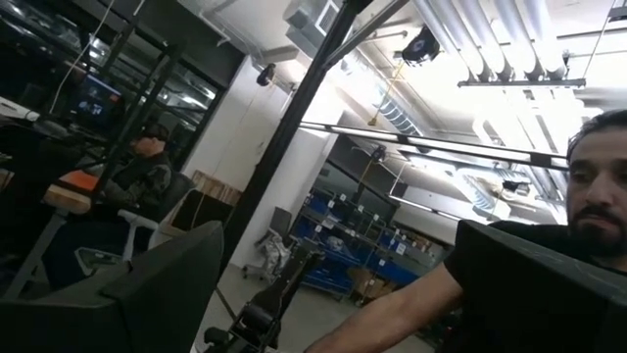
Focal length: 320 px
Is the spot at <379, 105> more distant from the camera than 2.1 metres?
yes
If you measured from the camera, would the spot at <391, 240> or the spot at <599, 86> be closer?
It looks like the spot at <599, 86> is nearer.
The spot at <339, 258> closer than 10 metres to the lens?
yes
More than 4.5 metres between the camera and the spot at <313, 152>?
yes
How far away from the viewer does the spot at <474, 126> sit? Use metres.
I'd say 3.20 metres.
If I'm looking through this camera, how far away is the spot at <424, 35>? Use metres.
It's roughly 2.69 metres from the lens.
